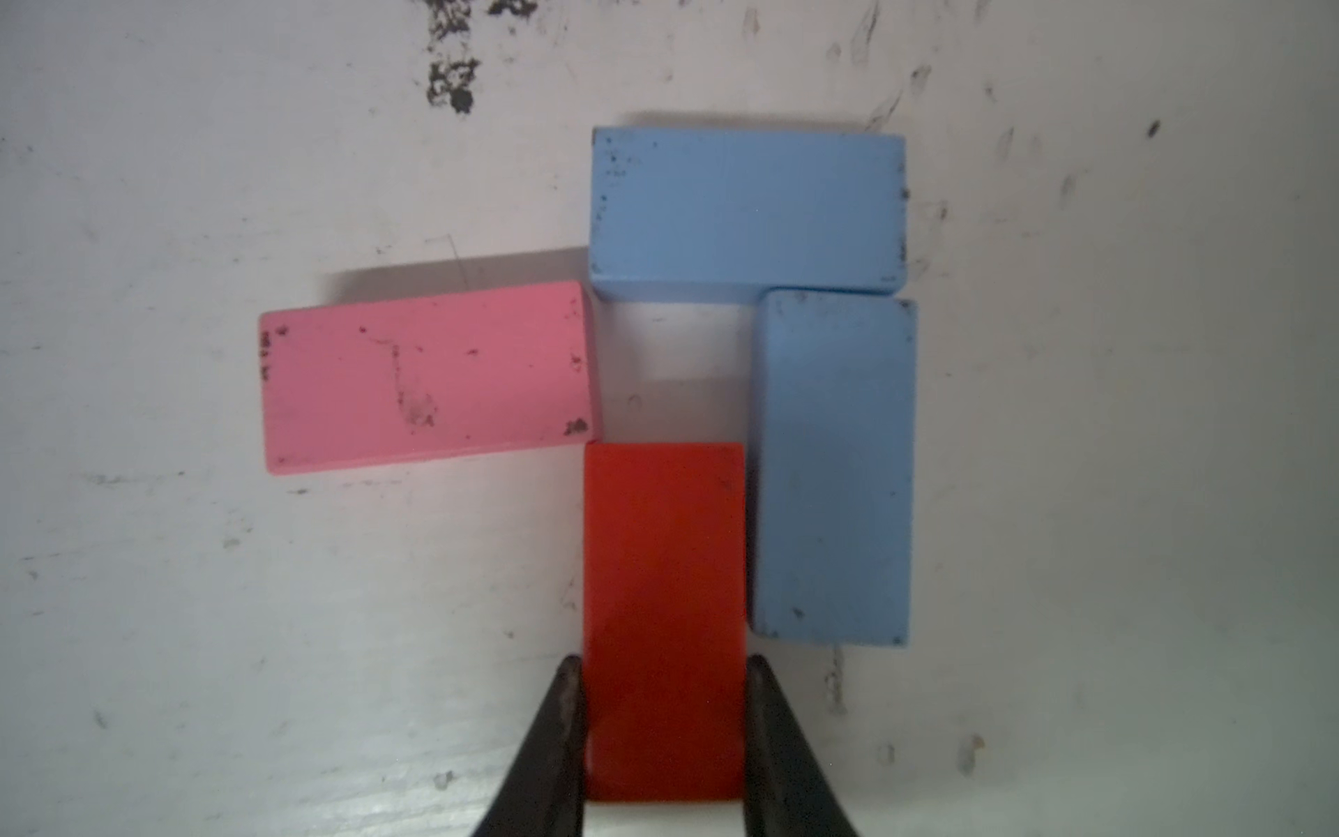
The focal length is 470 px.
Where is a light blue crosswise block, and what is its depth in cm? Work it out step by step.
Location: (727, 216)
Opposite edges: (591, 214), (905, 218)
Apparent size = sqrt((905 - 591)^2 + (218 - 214)^2) = 314 px
True size: about 6.0 cm
Distance = focal length * true size / apparent size = 470 * 6.0 / 314 = 9.0 cm
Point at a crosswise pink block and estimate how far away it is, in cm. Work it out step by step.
Location: (457, 373)
Opposite edges: (263, 394), (593, 360)
Apparent size = sqrt((593 - 263)^2 + (394 - 360)^2) = 332 px
True size: about 6.0 cm
Distance = focal length * true size / apparent size = 470 * 6.0 / 332 = 8.5 cm
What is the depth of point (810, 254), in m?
0.090
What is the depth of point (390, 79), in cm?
10.4
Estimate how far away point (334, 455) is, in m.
0.086
